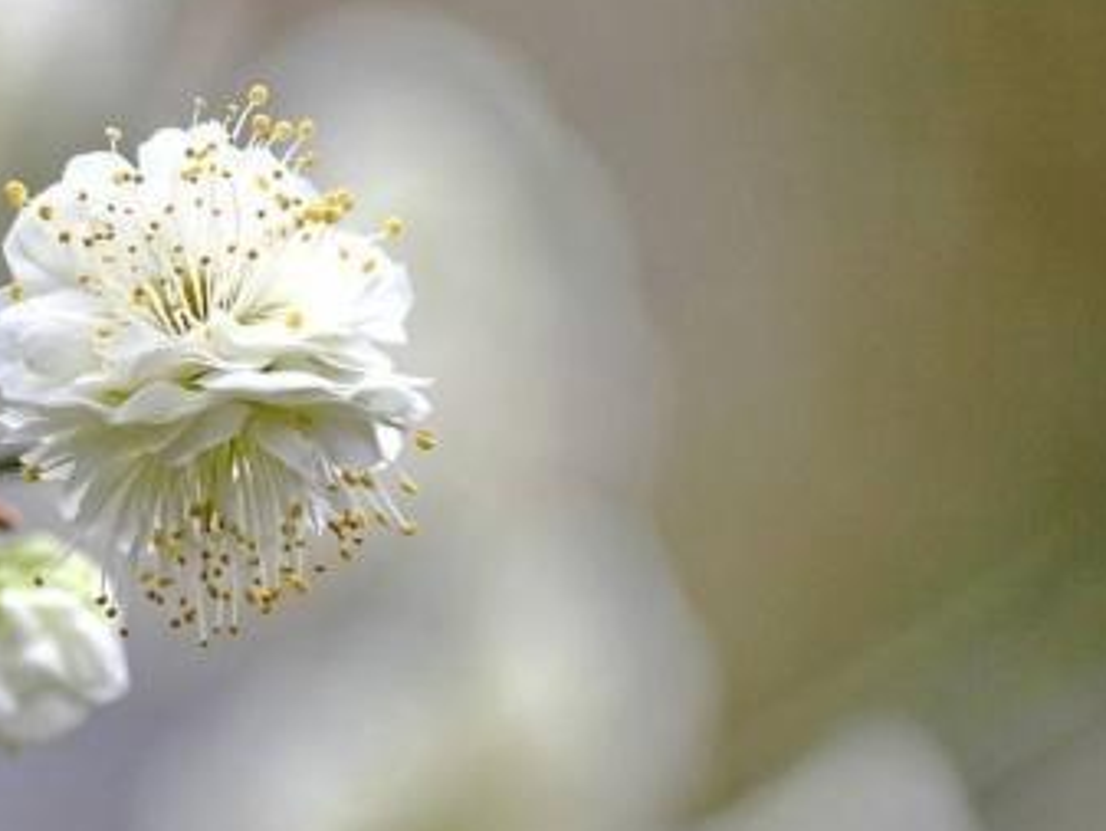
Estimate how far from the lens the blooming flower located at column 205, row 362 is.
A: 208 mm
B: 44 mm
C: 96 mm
A: 208 mm
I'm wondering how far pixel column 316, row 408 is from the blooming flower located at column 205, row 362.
6 mm
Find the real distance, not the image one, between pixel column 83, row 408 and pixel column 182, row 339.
7 mm
